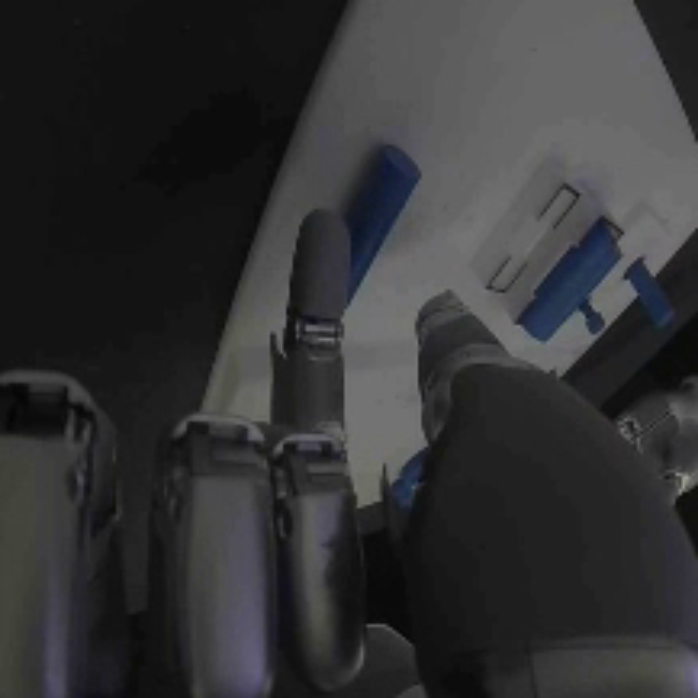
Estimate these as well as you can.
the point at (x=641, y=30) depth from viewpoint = 0.15 m
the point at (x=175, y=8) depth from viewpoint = 0.09 m
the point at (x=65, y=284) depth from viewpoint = 0.13 m
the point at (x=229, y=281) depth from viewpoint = 0.16 m
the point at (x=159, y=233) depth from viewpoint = 0.13 m
